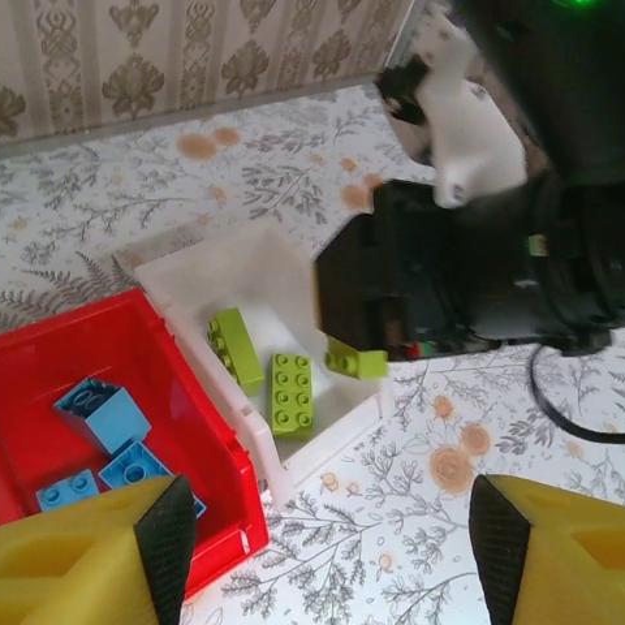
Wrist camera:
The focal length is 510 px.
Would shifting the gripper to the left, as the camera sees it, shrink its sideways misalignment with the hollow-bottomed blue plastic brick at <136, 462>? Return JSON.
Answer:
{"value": "yes"}
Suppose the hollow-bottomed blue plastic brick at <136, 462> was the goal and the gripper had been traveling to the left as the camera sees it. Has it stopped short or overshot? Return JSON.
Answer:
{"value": "stopped short"}
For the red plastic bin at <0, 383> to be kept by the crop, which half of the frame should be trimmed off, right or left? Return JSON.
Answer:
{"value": "right"}
